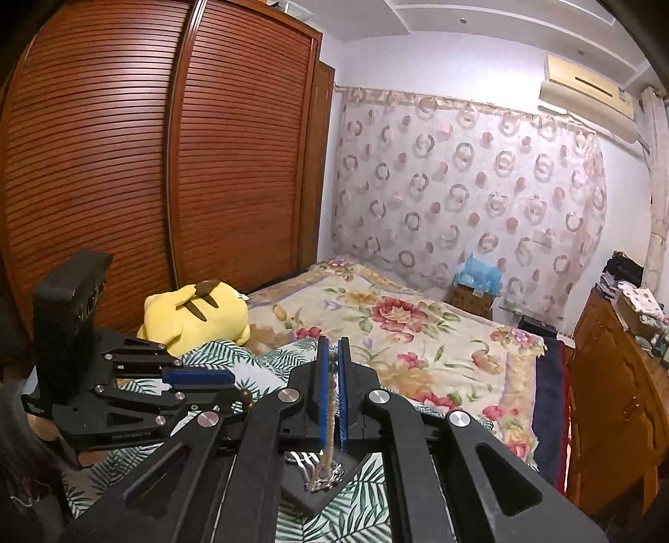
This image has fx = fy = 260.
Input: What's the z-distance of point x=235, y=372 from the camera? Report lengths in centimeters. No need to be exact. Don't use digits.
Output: Forty-four centimetres
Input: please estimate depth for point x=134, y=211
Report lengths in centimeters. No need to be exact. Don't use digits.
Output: Sixty-seven centimetres
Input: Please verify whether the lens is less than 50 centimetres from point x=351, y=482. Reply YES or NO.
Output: YES
